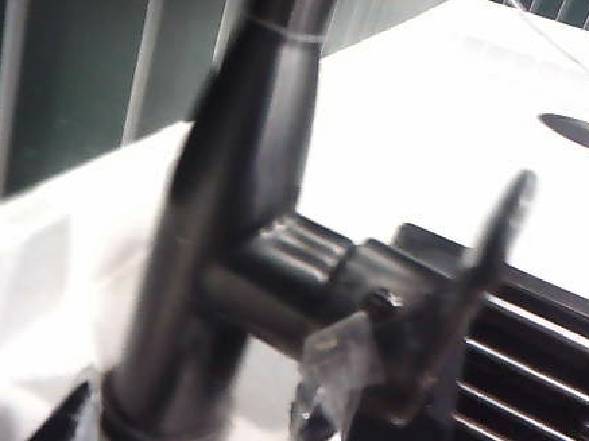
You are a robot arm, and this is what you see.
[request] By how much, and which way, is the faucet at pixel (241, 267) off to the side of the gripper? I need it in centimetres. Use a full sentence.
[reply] Lining my fingers up with the faucet at pixel (241, 267) takes a sideways move of 0.6 cm to the right.
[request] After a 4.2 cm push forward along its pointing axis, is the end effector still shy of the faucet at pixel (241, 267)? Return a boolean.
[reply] True
